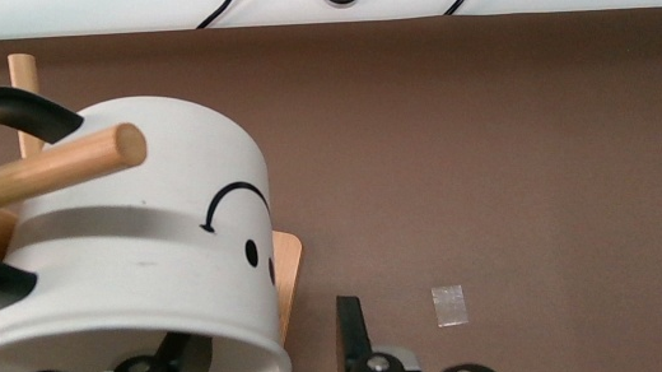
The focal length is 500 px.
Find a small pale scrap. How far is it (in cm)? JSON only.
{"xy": [450, 305], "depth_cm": 39.4}
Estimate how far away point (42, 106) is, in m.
0.150
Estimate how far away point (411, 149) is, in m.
0.452
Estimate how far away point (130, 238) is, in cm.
13.4
